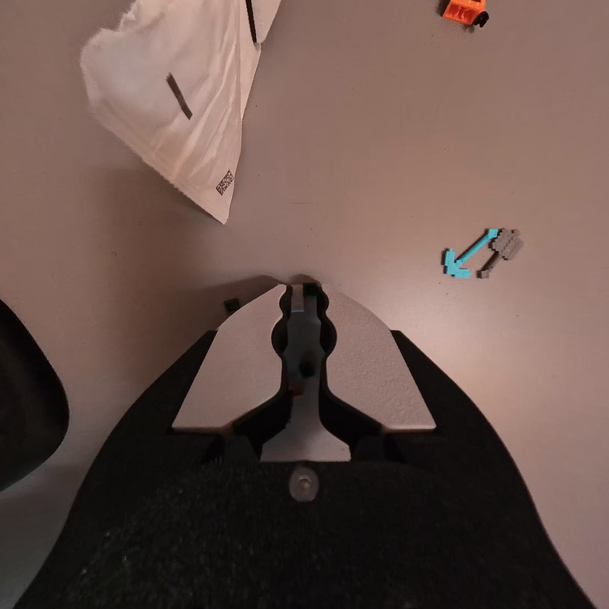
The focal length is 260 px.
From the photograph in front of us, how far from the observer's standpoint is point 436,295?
0.150 m

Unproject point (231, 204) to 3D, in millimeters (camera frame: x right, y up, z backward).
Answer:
(-41, 56, -144)

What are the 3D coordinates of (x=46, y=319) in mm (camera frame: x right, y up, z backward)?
(-152, -9, -151)

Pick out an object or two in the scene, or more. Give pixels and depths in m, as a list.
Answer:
- turquoise pickaxe (468, 255): 0.144 m
- white paper bag (171, 108): 0.064 m

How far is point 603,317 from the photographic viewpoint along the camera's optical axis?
15.1cm

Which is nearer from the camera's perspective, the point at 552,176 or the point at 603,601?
the point at 552,176

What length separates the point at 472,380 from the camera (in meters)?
0.156

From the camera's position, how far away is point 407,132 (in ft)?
0.458

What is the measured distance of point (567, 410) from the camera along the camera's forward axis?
0.517ft

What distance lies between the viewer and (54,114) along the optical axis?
0.452 ft

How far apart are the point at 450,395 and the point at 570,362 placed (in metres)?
0.146

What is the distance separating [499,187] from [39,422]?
0.290 meters

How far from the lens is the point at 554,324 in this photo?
152mm

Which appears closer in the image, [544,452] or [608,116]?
[608,116]

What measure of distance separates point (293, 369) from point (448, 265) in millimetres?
109

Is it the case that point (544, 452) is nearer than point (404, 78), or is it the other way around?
point (404, 78)

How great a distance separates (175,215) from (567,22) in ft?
0.757

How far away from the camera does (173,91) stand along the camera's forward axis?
6.1 centimetres
